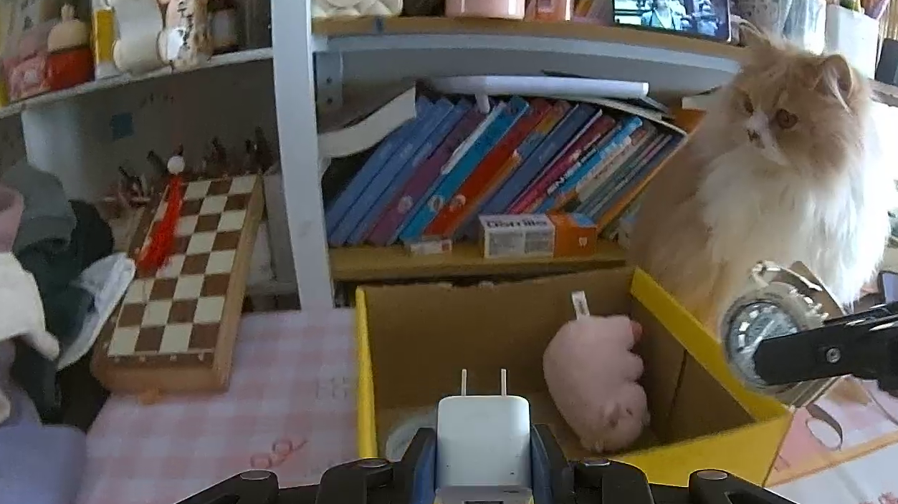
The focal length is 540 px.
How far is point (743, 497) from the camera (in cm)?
8.0
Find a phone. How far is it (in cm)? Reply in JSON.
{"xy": [643, 1], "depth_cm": 53.6}
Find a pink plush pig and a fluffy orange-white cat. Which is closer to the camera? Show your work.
Pink plush pig: at (592, 370), depth ≈ 39.9 cm
Fluffy orange-white cat: at (782, 176), depth ≈ 35.1 cm
Compare the depths: 35.1 < 39.9
Answer: fluffy orange-white cat
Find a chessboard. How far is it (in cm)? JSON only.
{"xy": [170, 337], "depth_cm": 43.9}
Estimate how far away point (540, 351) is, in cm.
45.2
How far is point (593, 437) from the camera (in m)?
0.389
